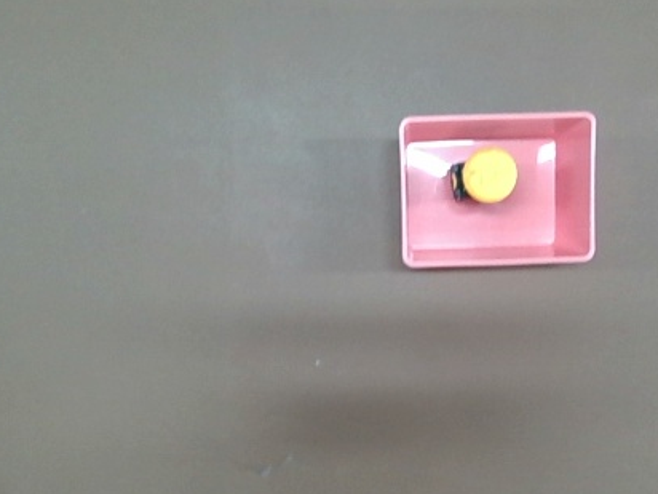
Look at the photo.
Q1. Of the right or left border of the picture, which does the pink tray located at x=542, y=226 sit nearer to?
A1. right

Q2. To keep the pink tray located at x=542, y=226 in the shot while discarding one half, right or left, which half goes?
A2. left

